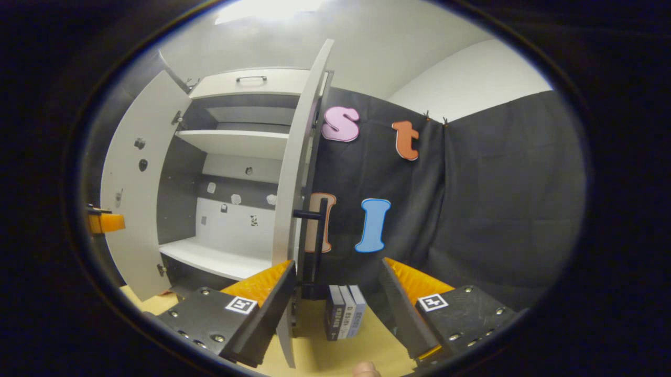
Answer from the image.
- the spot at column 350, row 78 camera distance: 140.6 centimeters
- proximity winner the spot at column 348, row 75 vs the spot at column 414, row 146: the spot at column 414, row 146
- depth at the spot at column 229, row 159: 62.5 centimeters
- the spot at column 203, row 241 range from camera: 56.5 centimeters
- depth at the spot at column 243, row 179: 64.5 centimeters
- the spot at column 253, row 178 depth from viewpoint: 65.6 centimeters
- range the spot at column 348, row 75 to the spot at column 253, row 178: 159.3 centimeters
